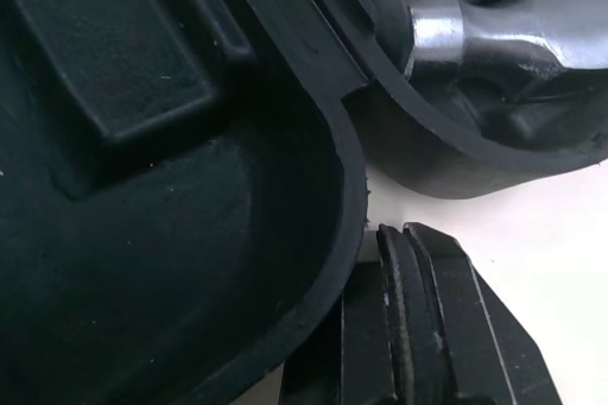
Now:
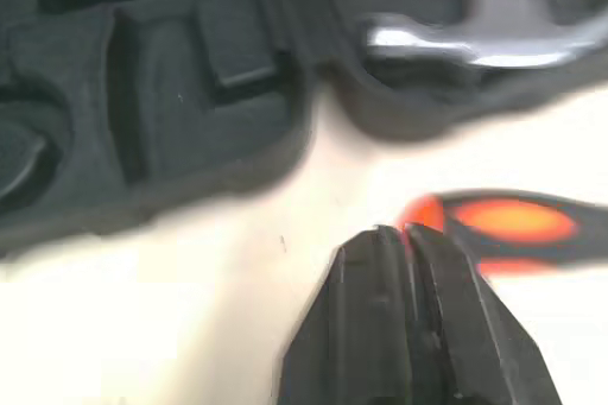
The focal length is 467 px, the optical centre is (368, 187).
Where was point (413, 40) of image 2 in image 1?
moved
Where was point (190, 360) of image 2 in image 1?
out of view
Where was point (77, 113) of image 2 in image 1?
out of view
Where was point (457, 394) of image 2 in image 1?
on the gripper
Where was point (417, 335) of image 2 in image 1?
on the gripper
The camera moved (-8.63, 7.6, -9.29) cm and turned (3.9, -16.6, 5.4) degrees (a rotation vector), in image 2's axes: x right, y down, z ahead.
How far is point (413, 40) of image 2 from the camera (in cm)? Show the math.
Match in image 1: it moved, so can't triangulate
Estimated depth ≈ 15.5 cm
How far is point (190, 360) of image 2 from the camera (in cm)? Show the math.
Match in image 1: out of view, so can't triangulate
Estimated depth ≈ 13.3 cm
